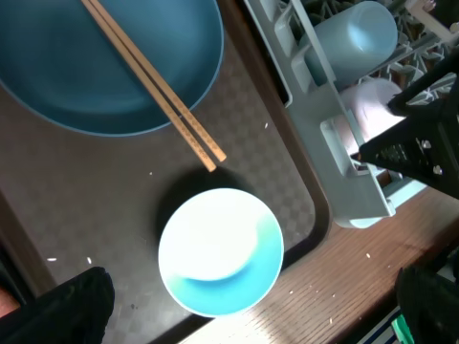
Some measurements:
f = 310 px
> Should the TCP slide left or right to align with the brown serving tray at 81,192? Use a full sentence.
The brown serving tray at 81,192 is positioned to the gripper's left.
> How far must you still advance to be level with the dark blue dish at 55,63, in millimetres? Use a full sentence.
The gripper's remaining advance to be level with the dark blue dish at 55,63 is 243 millimetres.
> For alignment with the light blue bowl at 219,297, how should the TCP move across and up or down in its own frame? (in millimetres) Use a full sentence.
To line the gripper up with the light blue bowl at 219,297 in its own frame, it should move 33 millimetres left and 181 millimetres down.
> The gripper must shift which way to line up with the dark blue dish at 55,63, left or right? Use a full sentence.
With the gripper as reference, the dark blue dish at 55,63 sits to the left.
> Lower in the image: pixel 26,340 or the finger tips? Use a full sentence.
Pixel 26,340 is lower in the image.
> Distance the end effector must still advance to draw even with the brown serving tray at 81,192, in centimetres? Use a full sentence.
Moving straight along its axis, the tool tip reaches the level of the brown serving tray at 81,192 after 19.0 centimetres.
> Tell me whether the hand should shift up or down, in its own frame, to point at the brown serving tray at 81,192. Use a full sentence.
In the gripper's own frame, the vertical direction toward the brown serving tray at 81,192 is down.
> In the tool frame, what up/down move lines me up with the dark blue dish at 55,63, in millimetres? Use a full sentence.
The up/down move of the end effector in its own frame that lines it up with the dark blue dish at 55,63 is 36 millimetres up.
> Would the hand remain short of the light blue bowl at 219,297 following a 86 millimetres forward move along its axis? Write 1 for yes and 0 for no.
1
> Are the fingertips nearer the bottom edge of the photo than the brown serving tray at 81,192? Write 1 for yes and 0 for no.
1.
